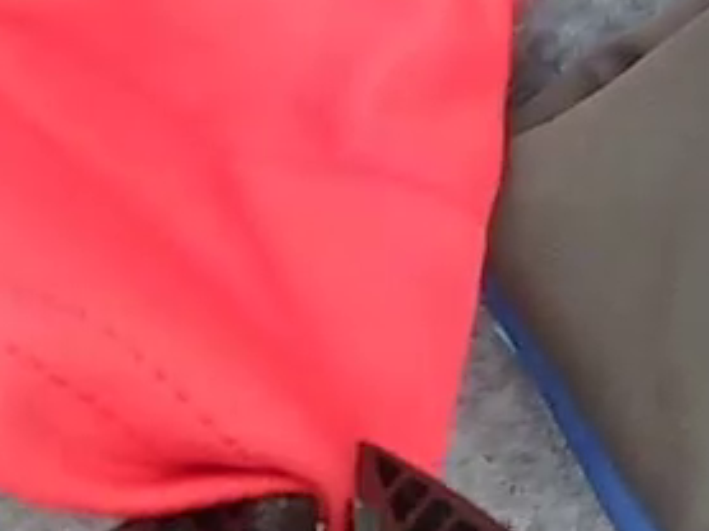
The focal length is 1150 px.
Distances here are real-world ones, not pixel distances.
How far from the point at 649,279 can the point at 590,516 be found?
83 mm

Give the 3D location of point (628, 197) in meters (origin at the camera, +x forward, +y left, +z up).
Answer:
(0.191, -0.046, 0.011)

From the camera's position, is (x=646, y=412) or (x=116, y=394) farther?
(x=646, y=412)

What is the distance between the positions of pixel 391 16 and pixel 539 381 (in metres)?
0.08

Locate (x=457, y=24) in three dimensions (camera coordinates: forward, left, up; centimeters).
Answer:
(17.8, -1.6, 3.7)

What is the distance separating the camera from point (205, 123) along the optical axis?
17.3cm

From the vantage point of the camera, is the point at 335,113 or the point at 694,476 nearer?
the point at 335,113

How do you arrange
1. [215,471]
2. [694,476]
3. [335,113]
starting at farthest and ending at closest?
[694,476] > [335,113] > [215,471]

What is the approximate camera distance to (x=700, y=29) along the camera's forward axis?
191 millimetres

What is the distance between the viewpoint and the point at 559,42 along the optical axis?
22.8 cm

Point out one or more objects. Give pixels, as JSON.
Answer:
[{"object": "red shirt", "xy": [26, 6]}]

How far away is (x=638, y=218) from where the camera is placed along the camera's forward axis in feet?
0.63

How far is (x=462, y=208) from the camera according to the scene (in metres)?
0.17

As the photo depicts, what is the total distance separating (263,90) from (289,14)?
1.3 centimetres

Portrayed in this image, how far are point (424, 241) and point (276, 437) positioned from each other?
0.160 ft

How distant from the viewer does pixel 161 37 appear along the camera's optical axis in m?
0.17

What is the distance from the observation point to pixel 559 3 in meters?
0.23

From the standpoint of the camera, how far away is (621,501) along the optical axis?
8.59 inches
